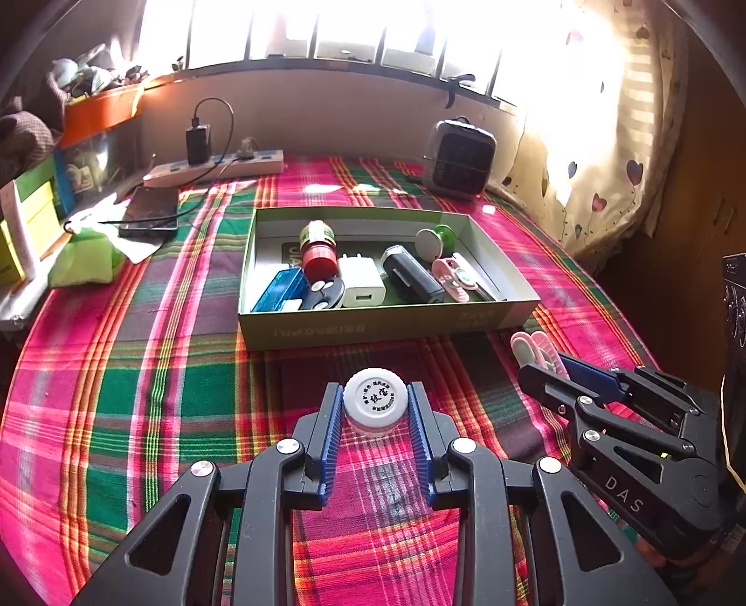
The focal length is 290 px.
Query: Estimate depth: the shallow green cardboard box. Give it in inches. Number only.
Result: 7.4
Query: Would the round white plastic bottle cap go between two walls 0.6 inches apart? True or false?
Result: false
